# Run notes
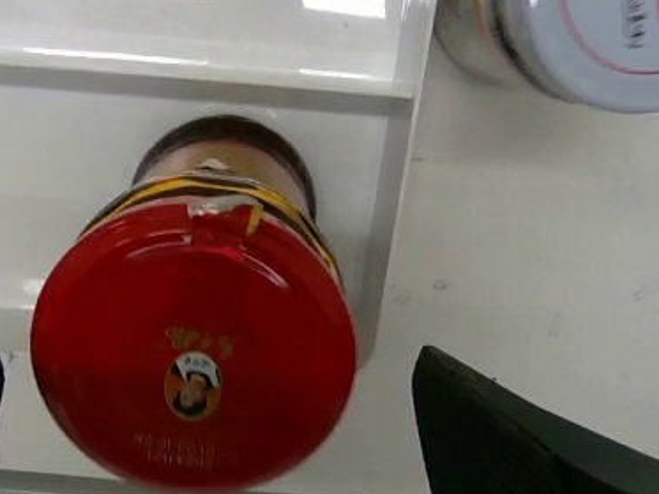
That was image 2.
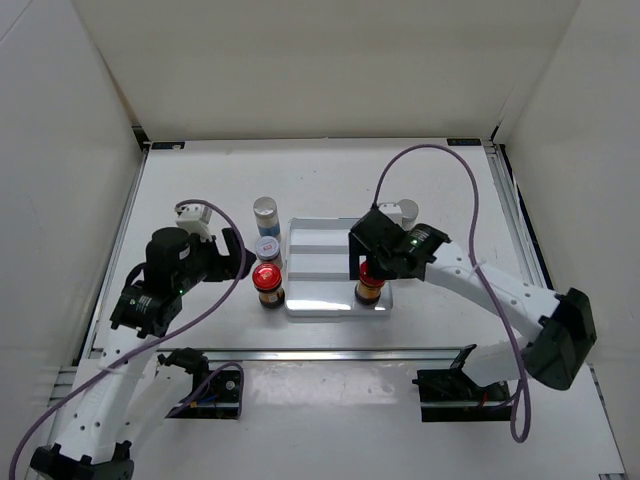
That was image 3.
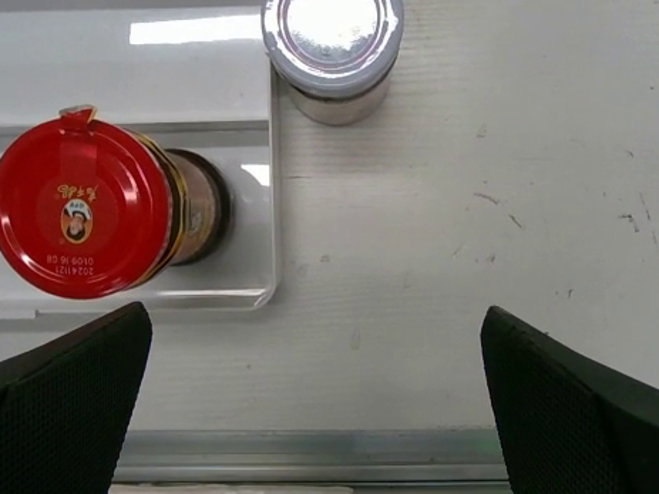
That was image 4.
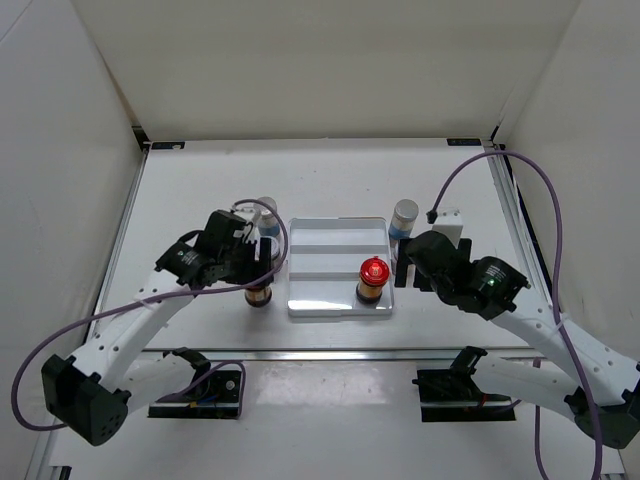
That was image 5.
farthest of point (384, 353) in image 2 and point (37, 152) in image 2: Point (384, 353) in image 2.
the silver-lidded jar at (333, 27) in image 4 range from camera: 9.3 inches.
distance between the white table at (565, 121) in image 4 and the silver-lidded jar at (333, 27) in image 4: 6.6 inches.
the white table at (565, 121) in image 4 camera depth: 12.9 inches.
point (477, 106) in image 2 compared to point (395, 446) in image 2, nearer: Point (477, 106) in image 2.
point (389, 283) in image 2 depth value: 11.1 inches.
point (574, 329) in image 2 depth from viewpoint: 11.5 inches.
